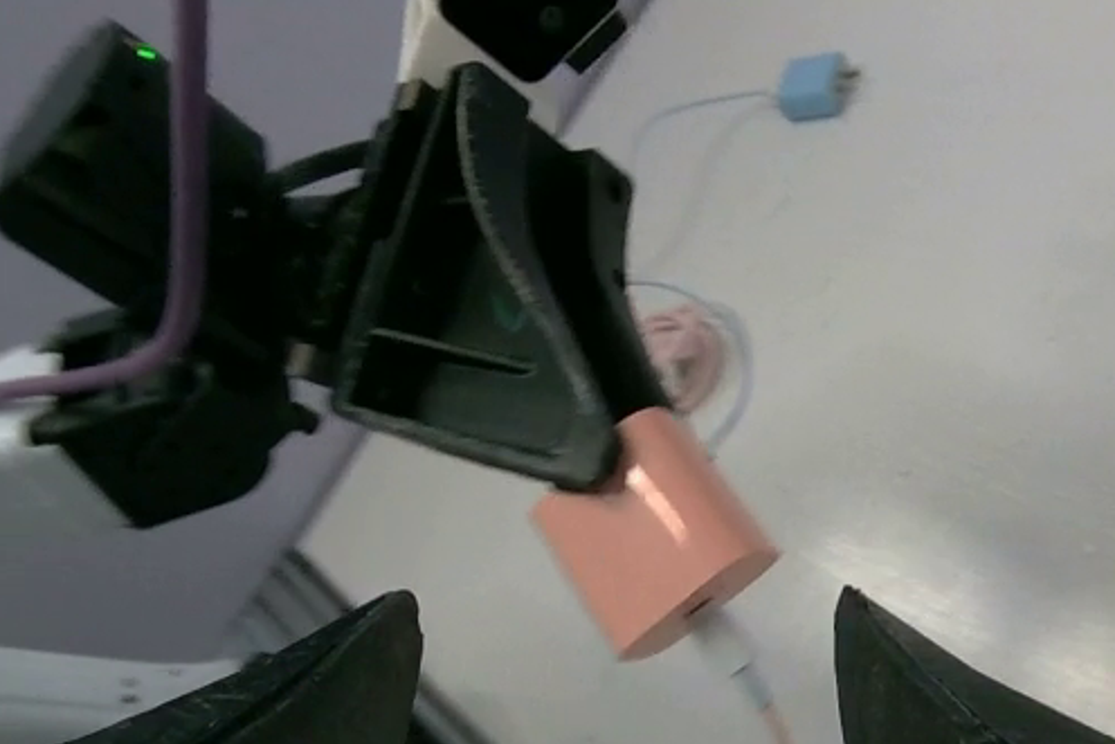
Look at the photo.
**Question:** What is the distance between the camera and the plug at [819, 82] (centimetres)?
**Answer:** Around 63.7 cm.

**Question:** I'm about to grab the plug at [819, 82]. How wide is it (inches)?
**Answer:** Around 2.4 in.

